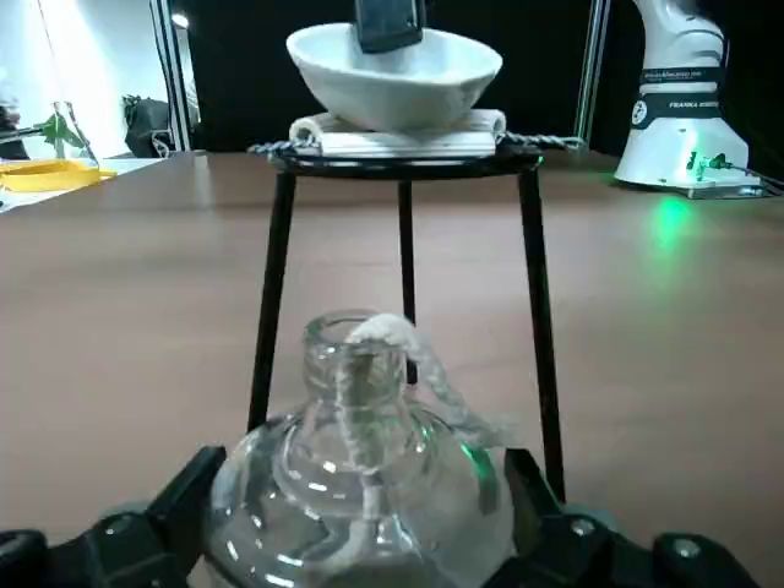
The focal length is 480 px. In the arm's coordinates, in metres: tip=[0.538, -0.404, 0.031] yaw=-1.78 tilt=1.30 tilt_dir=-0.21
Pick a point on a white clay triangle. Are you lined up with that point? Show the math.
White clay triangle: at (398, 137)
Going straight down, the gripper lands at: (369, 454)
Gap right in the image ~ 0.012 m
Gap up in the image ~ 0.012 m
Image right, in the arm's axes = (cos(yaw), sin(yaw)) = (cos(-1.78), sin(-1.78)) = (-0.208, -0.978)
Image up, in the arm's axes = (-sin(yaw), cos(yaw)) = (0.978, -0.208)
Move = gap right * image right + gap up * image up = 0.012 * (-0.208, -0.978) + 0.012 * (0.978, -0.208) = (0.009, -0.014) m
Goal = tip + move = (0.538, -0.404) + (0.009, -0.014) = (0.547, -0.418) m
Distance to move = sqrt(0.009**2 + (-0.014)**2) = 0.017 m
Lined up (within 0.02 m)? 0.017 < 0.02, so yes
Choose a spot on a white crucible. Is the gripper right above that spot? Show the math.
White crucible: at (392, 80)
Going straight down, the gripper lands at: (369, 454)
Gap right in the image ~ 0.010 m
Gap up in the image ~ 0.008 m
Image right, in the arm's axes = (cos(yaw), sin(yaw)) = (cos(-1.78), sin(-1.78)) = (-0.208, -0.978)
Image up, in the arm's axes = (-sin(yaw), cos(yaw)) = (0.978, -0.208)
Move = gap right * image right + gap up * image up = 0.010 * (-0.208, -0.978) + 0.008 * (0.978, -0.208) = (0.006, -0.011) m
Goal = tip + move = (0.538, -0.404) + (0.006, -0.011) = (0.544, -0.415) m
Distance to move = sqrt(0.006**2 + (-0.011)**2) = 0.013 m
Lined up (within 0.02 m)? 0.013 < 0.02, so yes
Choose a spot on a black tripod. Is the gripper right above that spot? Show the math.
Black tripod: at (272, 295)
Going straight down, the gripper lands at: (369, 454)
Gap right in the image ~ -0.028 m
Gap up in the image ~ 0.010 m
Image right, in the arm's axes = (cos(yaw), sin(yaw)) = (cos(-1.78), sin(-1.78)) = (-0.208, -0.978)
Image up, in the arm's axes = (-sin(yaw), cos(yaw)) = (0.978, -0.208)
Move = gap right * image right + gap up * image up = -0.028 * (-0.208, -0.978) + 0.010 * (0.978, -0.208) = (0.016, 0.025) m
Goal = tip + move = (0.538, -0.404) + (0.016, 0.025) = (0.554, -0.379) m
Distance to move = sqrt(0.016**2 + 0.025**2) = 0.030 m
Lined up (within 0.02 m)? 0.030 >= 0.02, so no
